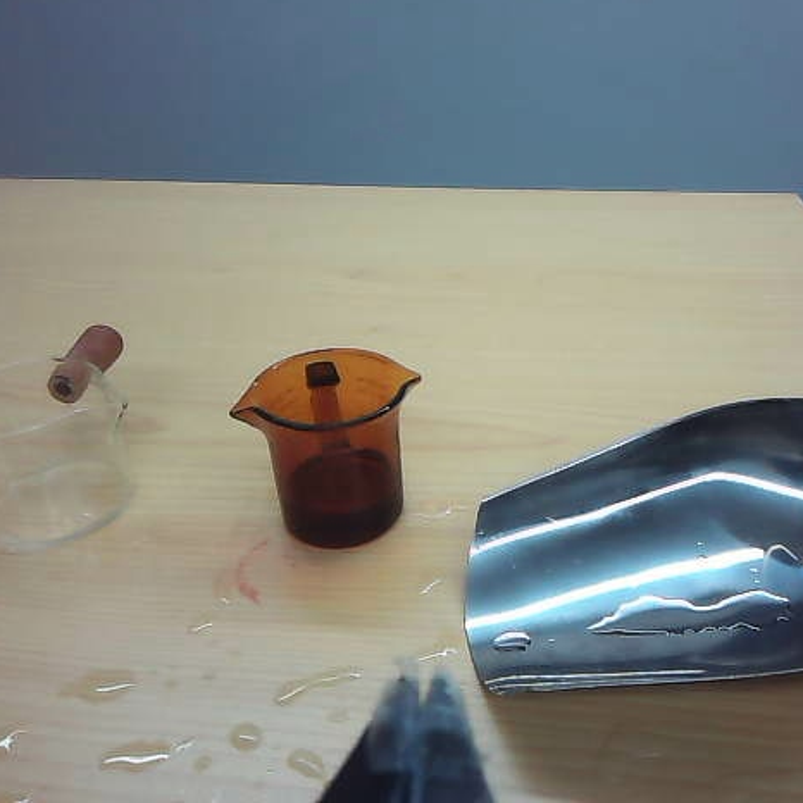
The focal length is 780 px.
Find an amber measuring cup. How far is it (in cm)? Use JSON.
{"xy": [324, 405], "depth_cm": 32.4}
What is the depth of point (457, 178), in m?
1.767
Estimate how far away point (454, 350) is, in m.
0.451
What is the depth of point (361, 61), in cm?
161.9
